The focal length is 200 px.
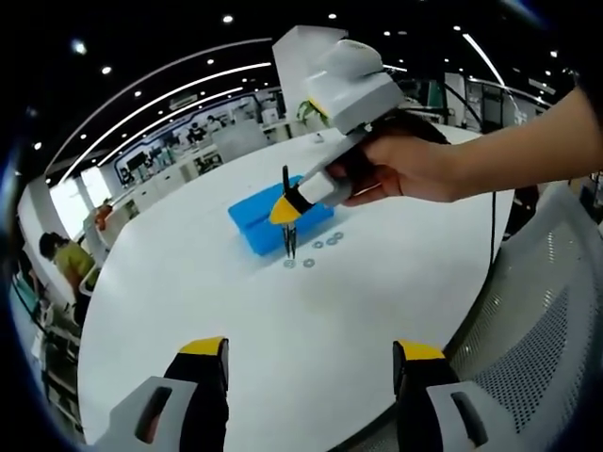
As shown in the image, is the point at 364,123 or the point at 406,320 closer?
the point at 364,123

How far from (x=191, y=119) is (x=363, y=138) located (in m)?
5.436

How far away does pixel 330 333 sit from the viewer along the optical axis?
19.2 centimetres

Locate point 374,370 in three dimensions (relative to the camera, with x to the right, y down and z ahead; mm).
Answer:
(57, 118, 152)

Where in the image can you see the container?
(264, 216)

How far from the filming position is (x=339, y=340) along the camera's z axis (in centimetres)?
18.4

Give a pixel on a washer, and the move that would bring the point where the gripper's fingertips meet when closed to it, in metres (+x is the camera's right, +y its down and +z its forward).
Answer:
(289, 263), offset (-0.036, -0.030, 0.169)

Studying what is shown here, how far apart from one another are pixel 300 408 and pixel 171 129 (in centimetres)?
560.4

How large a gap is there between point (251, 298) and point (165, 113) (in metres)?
5.656

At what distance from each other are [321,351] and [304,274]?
0.110 metres

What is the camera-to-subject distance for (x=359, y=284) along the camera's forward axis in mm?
233

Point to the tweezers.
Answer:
(287,239)

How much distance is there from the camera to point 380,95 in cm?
10.9

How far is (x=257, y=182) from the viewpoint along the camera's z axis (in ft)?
1.909

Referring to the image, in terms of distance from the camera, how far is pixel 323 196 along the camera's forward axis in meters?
0.165

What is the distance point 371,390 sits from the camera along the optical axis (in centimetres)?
13.8

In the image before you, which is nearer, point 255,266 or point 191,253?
point 255,266

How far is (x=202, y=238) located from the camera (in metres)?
0.393

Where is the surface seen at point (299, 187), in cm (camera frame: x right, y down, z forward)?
(-1.2, -4.9, 16.9)
